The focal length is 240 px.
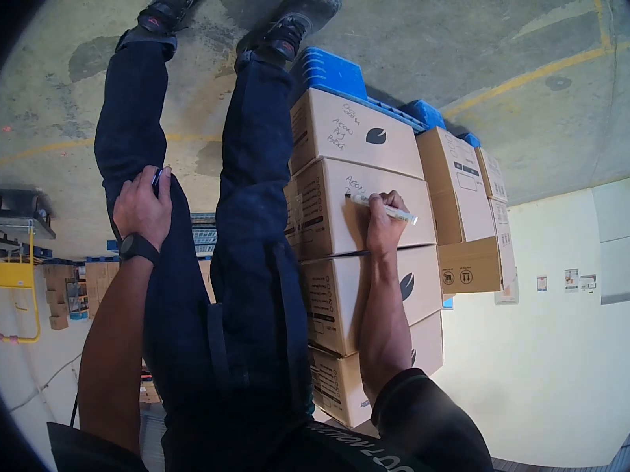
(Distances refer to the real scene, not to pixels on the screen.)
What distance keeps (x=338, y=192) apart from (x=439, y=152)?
0.430 meters

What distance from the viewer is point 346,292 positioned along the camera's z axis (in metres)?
0.416

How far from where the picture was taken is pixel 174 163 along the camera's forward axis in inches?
41.61

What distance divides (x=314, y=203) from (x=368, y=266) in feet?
0.513

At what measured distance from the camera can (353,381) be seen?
0.404 m

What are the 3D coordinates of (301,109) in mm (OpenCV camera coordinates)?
(-35, -281, 490)

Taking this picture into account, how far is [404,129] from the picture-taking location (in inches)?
24.53

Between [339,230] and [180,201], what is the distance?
0.285 m

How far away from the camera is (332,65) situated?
498 mm

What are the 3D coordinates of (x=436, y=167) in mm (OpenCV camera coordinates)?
(366, -212, 652)

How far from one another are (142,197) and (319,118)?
36.4 cm

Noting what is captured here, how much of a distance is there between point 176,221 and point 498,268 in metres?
1.072

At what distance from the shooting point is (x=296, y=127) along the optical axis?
1.679 feet

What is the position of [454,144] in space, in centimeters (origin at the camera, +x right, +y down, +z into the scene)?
(46.9, -31.7, 68.7)

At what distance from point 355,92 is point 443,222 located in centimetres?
44.2

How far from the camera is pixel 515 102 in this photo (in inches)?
24.78

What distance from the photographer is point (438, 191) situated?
65.4 centimetres

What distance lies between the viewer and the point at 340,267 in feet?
1.376
